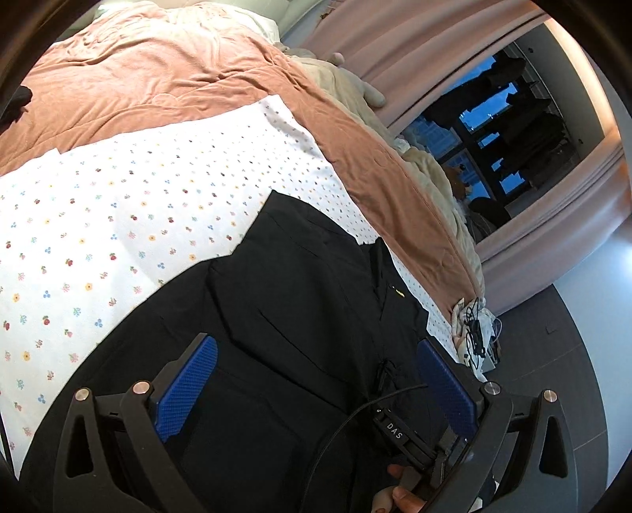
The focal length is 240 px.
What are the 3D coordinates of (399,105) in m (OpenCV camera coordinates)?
(0.457, -0.860, 1.030)

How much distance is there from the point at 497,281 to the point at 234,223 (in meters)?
1.65

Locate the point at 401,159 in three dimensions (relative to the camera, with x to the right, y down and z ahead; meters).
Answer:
(0.262, -0.323, 0.644)

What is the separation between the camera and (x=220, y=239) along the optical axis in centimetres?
26.4

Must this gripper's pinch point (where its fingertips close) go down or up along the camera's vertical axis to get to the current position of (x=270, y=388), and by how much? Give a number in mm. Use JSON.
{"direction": "down", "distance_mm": 77}

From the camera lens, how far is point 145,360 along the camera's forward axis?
5.29 inches

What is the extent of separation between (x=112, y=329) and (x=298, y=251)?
23.8 cm

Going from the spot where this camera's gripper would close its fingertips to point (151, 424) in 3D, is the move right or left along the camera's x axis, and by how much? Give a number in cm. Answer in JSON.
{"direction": "left", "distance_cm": 4.6}

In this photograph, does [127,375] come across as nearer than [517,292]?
Yes

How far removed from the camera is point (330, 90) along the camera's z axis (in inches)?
25.68

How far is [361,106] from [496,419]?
1036mm

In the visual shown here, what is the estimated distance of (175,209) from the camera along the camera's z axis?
23.4 centimetres

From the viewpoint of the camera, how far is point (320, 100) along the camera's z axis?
550mm

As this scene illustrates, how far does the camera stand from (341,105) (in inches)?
24.31

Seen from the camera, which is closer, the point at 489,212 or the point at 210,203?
the point at 210,203

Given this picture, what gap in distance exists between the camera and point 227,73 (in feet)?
1.24

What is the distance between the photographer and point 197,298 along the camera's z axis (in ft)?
0.63

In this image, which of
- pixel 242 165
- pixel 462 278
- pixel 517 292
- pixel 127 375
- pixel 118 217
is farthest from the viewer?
pixel 517 292

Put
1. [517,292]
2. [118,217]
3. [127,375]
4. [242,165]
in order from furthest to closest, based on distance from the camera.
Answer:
1. [517,292]
2. [242,165]
3. [118,217]
4. [127,375]

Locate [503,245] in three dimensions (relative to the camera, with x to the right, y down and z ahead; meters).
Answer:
(1.162, -0.133, 1.153)

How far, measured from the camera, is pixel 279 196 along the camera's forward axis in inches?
14.54

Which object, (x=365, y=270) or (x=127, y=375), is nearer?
(x=127, y=375)

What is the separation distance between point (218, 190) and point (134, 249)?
15.4 centimetres

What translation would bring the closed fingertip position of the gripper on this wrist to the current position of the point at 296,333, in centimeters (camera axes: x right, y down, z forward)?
(-1.9, 3.6, 12.3)

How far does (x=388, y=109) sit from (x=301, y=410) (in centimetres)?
137.5

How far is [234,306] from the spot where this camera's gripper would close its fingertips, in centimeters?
11.3

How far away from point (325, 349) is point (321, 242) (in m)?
0.17
